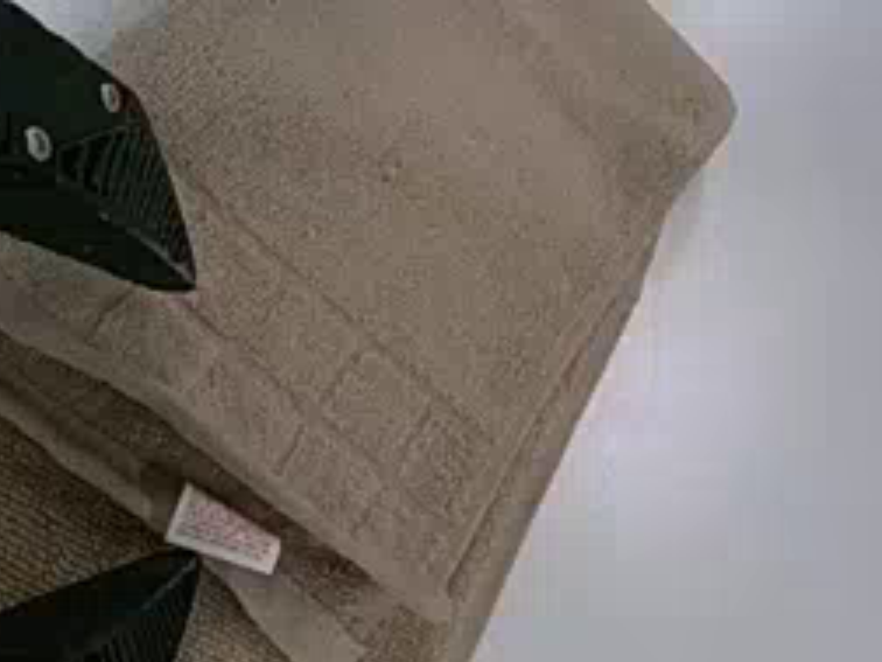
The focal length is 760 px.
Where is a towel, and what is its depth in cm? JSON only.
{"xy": [439, 152], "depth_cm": 25.5}
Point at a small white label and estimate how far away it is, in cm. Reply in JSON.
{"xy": [211, 530], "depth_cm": 18.8}
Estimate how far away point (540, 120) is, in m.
0.281
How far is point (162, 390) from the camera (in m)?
0.186
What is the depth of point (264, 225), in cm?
21.9
